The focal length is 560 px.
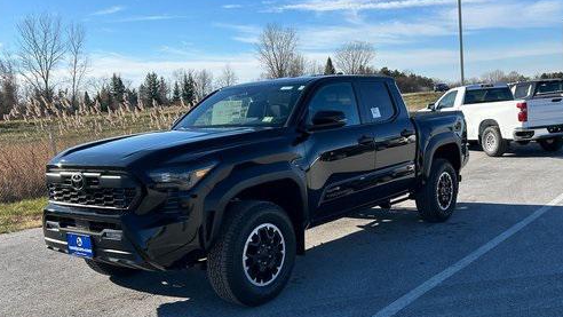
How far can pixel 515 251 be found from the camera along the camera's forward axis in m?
5.82

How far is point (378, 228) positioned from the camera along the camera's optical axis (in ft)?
23.9

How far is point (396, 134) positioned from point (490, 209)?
8.36 ft

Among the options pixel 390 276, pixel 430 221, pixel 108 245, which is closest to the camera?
pixel 108 245

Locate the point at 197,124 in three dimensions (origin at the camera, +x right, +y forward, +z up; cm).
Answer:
(-89, 604, 36)

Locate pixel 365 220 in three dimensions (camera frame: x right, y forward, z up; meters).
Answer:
(1.17, 7.78, -0.86)

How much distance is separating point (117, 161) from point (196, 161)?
604 millimetres

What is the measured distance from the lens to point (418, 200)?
7139mm

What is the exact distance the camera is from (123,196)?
14.2 ft

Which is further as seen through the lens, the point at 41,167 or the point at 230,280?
the point at 41,167

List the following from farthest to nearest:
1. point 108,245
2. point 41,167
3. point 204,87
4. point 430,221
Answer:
1. point 204,87
2. point 41,167
3. point 430,221
4. point 108,245

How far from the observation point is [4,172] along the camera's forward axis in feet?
39.9

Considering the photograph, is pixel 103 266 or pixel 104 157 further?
pixel 103 266

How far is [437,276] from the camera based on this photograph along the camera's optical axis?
17.0 feet

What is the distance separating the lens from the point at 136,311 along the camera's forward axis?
4.84m

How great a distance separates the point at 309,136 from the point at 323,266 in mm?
1434

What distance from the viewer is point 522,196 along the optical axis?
8.89 m

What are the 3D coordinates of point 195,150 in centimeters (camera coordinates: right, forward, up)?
(-67, 444, 6)

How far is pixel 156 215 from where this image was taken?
4.23 metres

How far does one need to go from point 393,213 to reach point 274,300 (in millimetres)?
3737

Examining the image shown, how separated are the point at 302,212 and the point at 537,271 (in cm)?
227

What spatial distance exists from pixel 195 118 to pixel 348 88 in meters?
1.69

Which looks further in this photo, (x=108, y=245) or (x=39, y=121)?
(x=39, y=121)
